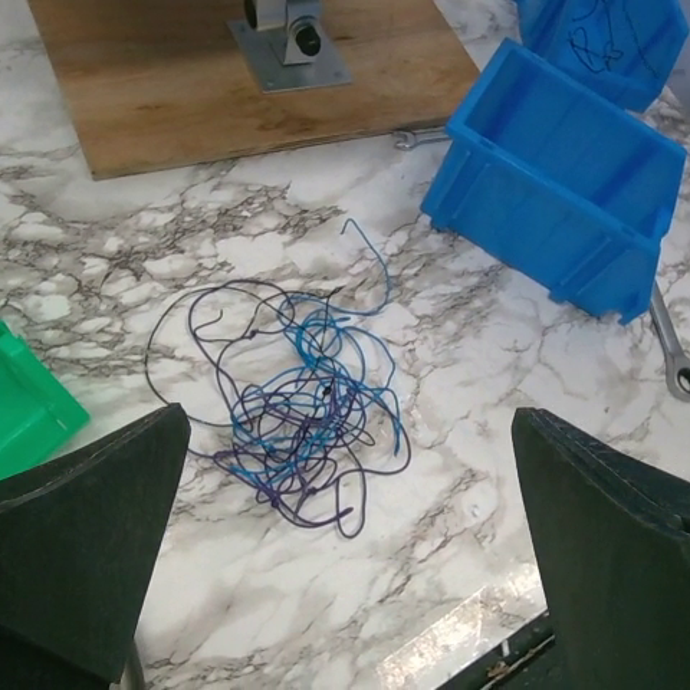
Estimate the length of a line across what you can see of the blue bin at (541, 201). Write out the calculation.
Physical span ≈ 17.6 cm
Edges: (515, 268), (614, 105)
Apparent span = √((614 - 515)² + (268 - 105)²) = 191 px
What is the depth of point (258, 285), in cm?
46.6
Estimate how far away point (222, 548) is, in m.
0.376
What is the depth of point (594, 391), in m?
0.519
